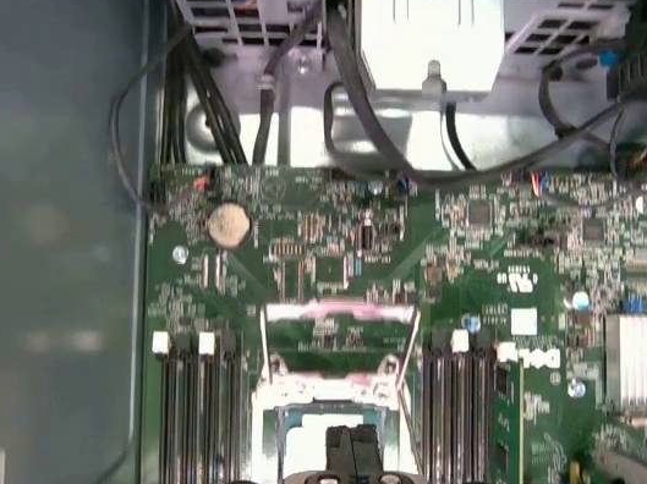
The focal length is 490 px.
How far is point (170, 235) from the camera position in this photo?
0.24 metres

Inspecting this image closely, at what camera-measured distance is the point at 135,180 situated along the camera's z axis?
0.23 m

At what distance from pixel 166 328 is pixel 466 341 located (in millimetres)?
141

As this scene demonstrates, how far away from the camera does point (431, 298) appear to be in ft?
0.78

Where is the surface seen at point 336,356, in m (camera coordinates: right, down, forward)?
(0.007, 0.056, 0.235)

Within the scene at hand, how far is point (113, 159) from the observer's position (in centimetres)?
19.9

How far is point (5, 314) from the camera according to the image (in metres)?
0.13

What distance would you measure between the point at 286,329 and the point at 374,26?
0.461ft

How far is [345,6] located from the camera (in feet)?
0.60

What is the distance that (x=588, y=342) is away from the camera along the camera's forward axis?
9.43 inches

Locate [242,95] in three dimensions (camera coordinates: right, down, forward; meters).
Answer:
(-0.043, -0.078, 0.258)

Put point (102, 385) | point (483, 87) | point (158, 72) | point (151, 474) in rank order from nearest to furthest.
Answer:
1. point (483, 87)
2. point (102, 385)
3. point (151, 474)
4. point (158, 72)

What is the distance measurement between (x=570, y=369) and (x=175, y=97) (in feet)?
0.80

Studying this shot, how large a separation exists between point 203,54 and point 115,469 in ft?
0.67

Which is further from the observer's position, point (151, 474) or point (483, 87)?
point (151, 474)

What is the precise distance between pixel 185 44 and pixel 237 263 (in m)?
0.11

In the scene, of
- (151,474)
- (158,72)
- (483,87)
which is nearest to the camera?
(483,87)

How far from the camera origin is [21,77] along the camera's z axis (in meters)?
0.14

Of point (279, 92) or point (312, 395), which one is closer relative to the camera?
point (312, 395)

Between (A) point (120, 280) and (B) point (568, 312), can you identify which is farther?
(B) point (568, 312)

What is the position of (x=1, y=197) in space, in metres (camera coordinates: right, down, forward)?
(-0.085, -0.012, 0.127)

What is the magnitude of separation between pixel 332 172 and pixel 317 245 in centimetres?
3.6

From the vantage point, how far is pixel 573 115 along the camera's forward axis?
26.0 cm
